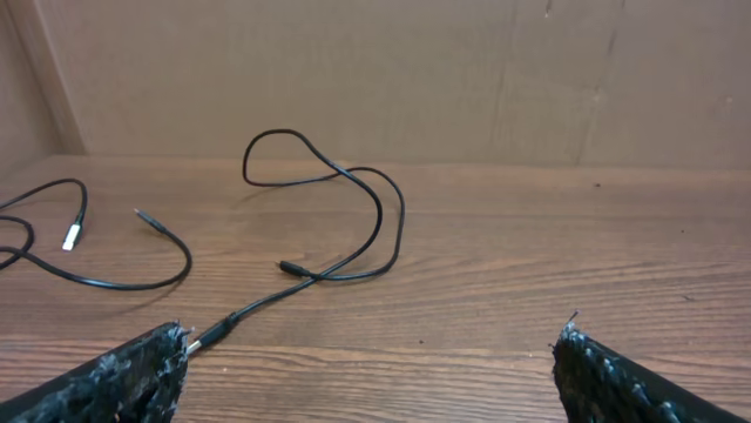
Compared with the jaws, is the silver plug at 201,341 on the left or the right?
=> Left.
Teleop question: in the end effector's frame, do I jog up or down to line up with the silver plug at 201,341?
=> Down.
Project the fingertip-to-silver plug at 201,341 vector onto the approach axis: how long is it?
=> ~150 mm.
